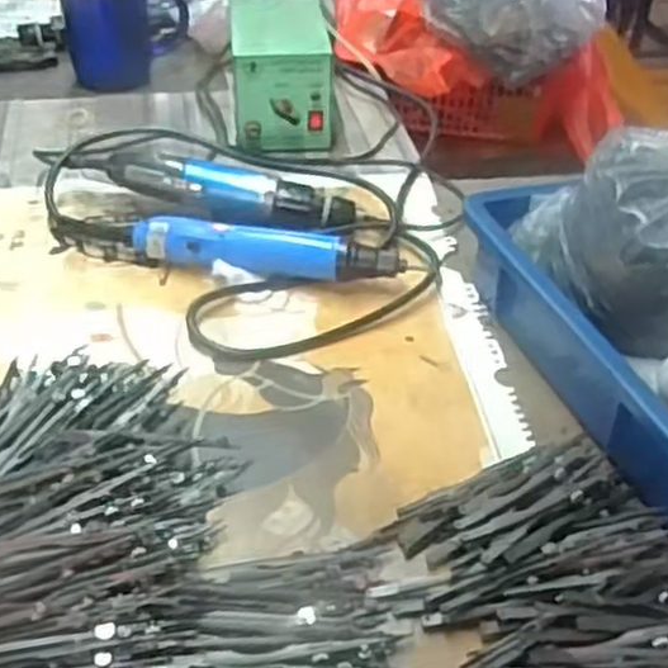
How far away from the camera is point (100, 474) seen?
1.584 ft

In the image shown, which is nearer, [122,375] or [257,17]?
[122,375]

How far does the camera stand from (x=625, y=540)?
1.576ft

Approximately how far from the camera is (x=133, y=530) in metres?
0.461

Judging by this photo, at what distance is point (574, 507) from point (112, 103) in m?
0.657

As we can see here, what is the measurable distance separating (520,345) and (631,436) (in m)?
0.151

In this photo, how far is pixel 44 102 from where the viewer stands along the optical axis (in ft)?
2.986

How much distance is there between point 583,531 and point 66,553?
0.909 feet

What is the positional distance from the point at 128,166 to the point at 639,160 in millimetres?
412

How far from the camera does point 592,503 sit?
1.664 feet

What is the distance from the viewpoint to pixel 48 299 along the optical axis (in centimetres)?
65.9

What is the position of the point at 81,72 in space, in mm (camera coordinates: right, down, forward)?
(-269, -278, 952)

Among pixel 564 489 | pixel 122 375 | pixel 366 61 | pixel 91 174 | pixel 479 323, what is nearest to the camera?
pixel 564 489

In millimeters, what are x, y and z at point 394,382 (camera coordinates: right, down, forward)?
(42, 33, 608)

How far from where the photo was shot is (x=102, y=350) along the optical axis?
61.3 centimetres

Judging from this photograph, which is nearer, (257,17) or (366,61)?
(257,17)

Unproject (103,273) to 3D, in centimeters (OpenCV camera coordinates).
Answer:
(-17.8, -4.7, 68.9)

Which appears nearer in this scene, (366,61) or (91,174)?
(91,174)

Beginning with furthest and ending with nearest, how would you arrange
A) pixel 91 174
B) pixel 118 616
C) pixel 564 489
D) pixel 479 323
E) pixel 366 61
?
1. pixel 366 61
2. pixel 91 174
3. pixel 479 323
4. pixel 564 489
5. pixel 118 616

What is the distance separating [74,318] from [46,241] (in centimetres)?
10.5

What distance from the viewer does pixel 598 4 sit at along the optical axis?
39.22 inches

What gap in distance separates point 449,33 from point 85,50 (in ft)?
1.284

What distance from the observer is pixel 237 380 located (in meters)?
0.603
